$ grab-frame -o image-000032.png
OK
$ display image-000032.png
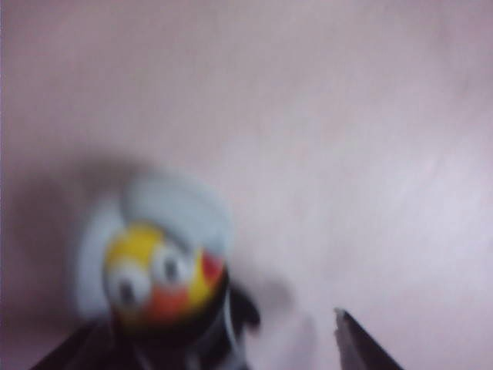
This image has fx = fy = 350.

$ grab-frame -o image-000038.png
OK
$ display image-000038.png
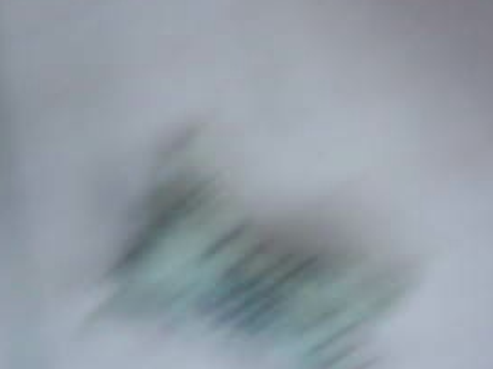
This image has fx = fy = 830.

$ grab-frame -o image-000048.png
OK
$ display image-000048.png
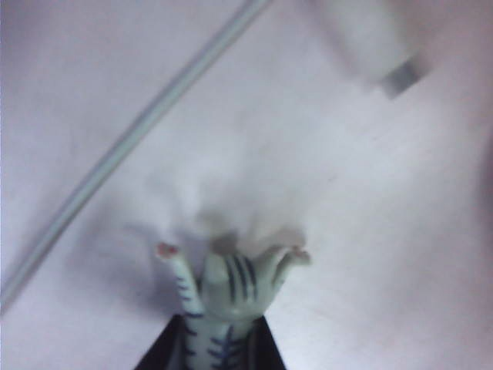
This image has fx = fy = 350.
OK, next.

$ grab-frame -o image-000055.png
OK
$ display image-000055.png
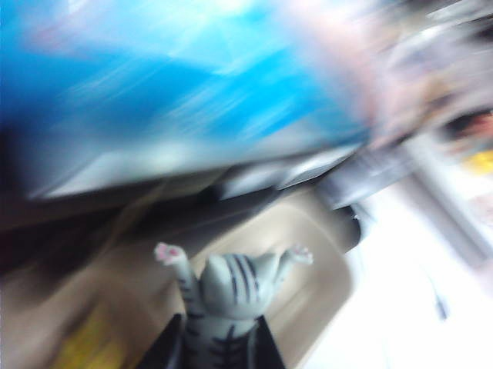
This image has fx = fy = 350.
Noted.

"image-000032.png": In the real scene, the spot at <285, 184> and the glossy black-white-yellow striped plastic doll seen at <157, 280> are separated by five centimetres, point to point.
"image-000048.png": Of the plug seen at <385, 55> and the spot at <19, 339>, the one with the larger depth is the spot at <19, 339>.
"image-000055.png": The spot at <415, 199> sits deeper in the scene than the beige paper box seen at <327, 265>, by twenty-three centimetres.
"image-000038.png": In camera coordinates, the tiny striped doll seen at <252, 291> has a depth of eighteen centimetres.
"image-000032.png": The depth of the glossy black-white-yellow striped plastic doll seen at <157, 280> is eight centimetres.
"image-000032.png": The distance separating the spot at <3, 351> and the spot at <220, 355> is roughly seven centimetres.
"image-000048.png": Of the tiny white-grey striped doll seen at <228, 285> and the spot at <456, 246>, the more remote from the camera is the spot at <456, 246>.
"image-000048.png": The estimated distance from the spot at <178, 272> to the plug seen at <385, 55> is seven centimetres.
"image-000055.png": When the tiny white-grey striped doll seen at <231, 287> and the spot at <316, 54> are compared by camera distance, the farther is the spot at <316, 54>.
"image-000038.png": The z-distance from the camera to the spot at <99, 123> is eighteen centimetres.
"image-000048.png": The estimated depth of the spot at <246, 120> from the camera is nine centimetres.
